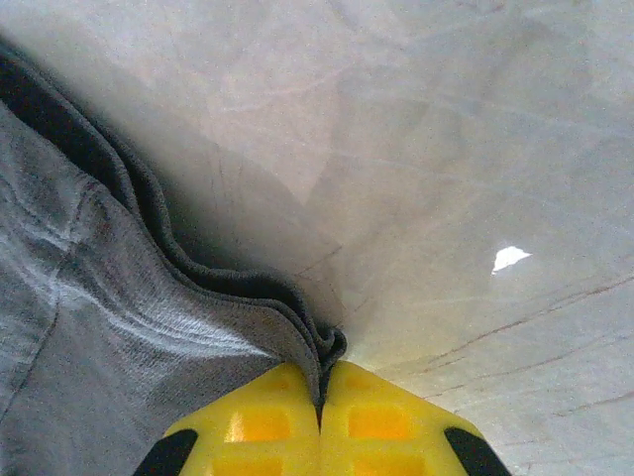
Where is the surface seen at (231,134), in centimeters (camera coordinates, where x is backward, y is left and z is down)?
(-6.7, 1.4, -1.8)

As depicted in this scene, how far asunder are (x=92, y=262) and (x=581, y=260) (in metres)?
0.09

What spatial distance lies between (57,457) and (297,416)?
0.559 feet

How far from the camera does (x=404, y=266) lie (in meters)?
0.07

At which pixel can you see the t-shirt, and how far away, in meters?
(321, 347), 0.085 meters

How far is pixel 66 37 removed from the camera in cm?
6.5

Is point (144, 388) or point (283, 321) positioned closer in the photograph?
point (283, 321)

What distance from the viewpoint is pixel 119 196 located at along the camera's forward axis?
0.08 meters

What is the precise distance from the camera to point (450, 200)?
62 mm

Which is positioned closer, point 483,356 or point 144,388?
point 483,356

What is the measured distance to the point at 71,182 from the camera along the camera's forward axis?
0.249ft

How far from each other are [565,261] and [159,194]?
2.89 inches

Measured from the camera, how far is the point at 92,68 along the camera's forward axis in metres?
0.07

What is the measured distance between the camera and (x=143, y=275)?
8.1 cm

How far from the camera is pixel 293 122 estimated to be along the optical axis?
2.44 inches

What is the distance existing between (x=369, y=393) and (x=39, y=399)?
0.14m

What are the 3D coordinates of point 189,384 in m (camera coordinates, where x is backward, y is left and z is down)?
(-0.103, 0.032, 0.038)
